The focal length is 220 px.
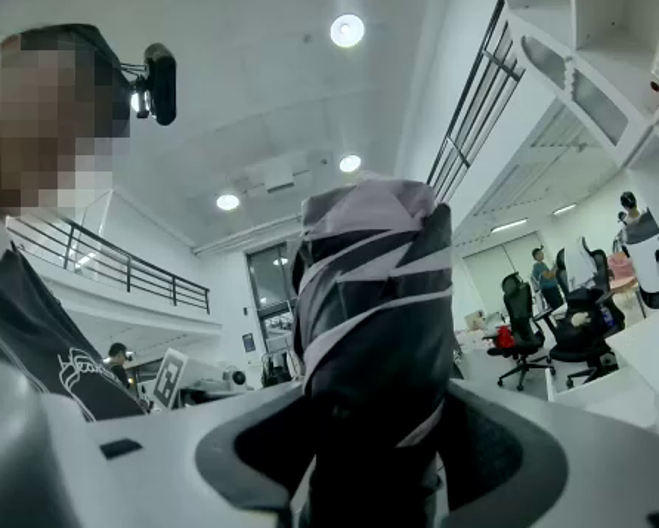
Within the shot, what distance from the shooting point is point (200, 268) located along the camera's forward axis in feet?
19.53

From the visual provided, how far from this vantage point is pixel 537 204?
3871 mm

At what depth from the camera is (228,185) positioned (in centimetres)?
502.4

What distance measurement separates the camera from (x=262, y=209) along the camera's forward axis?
231.66 inches

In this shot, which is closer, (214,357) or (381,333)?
(381,333)

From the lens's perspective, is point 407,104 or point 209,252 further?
point 209,252

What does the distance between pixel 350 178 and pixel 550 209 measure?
219.52 inches

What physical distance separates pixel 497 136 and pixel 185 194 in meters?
6.01

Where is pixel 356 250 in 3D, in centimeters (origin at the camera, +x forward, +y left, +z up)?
(9.2, -1.1, 0.6)

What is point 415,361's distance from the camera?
0.263 feet

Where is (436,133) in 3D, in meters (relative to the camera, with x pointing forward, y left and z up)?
(3.415, -1.841, 2.410)

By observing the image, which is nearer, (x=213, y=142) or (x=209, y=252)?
(x=213, y=142)

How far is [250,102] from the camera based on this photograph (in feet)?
11.54

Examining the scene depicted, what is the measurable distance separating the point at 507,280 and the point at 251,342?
5.50 meters

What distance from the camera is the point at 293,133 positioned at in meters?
4.32

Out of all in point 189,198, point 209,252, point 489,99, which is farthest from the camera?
point 209,252

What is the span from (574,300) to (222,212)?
667.7 cm

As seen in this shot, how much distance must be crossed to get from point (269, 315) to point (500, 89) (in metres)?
6.37

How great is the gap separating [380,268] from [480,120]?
11.641 feet

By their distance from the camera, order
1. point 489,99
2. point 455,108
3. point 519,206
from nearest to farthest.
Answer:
point 489,99 < point 455,108 < point 519,206

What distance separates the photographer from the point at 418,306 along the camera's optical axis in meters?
0.08

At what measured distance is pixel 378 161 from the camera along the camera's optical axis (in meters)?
5.42

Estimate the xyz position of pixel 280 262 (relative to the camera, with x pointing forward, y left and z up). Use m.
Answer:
(6.224, 1.368, 0.044)
